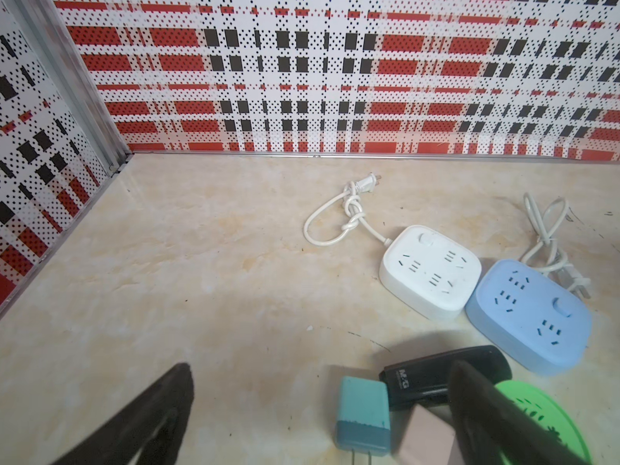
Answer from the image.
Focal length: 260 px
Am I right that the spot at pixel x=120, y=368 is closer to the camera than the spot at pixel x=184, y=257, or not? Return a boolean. True
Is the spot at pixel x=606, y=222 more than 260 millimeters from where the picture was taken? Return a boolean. True
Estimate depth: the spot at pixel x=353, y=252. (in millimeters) 346
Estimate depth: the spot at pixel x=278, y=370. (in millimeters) 253
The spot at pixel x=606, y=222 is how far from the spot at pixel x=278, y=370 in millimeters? 531
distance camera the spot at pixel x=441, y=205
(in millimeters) 412
